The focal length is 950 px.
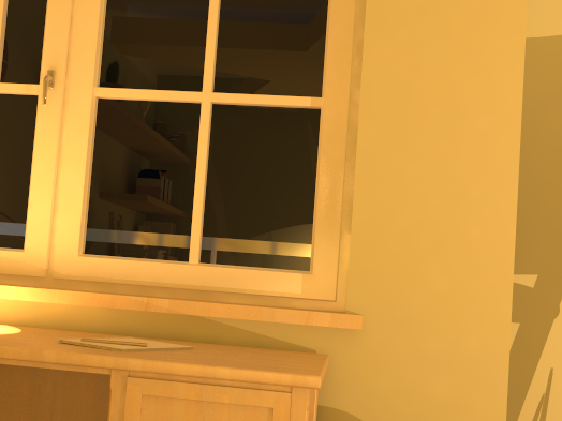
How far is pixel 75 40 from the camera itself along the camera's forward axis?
9.99 ft

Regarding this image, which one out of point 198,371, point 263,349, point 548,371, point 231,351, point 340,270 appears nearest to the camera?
point 198,371

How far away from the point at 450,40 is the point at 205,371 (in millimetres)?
1303

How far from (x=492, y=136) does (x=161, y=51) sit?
1067mm

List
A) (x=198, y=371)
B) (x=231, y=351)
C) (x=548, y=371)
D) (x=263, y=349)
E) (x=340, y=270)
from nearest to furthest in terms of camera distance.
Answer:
(x=198, y=371) → (x=231, y=351) → (x=263, y=349) → (x=340, y=270) → (x=548, y=371)

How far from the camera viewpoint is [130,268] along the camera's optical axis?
9.75ft

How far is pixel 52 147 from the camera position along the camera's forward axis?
302 cm

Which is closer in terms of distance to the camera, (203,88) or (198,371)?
(198,371)

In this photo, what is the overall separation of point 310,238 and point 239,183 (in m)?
0.28

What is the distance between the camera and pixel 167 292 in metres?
2.98

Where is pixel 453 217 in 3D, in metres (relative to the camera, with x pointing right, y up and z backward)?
(0.49, -0.02, -2.79)

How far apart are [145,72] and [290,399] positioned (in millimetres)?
1364

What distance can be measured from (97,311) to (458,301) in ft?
3.48

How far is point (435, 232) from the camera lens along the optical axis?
2788mm

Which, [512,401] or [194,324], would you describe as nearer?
[194,324]

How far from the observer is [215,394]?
2108 millimetres

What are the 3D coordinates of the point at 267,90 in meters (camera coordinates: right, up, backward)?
(-0.04, 0.38, -3.01)

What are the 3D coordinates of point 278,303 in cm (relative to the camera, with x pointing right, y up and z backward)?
(-1, -29, -295)

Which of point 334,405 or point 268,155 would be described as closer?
point 334,405

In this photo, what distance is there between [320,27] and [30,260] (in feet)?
3.89

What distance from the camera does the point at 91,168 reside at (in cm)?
304

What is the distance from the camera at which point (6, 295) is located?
2817mm

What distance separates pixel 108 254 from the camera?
9.87ft
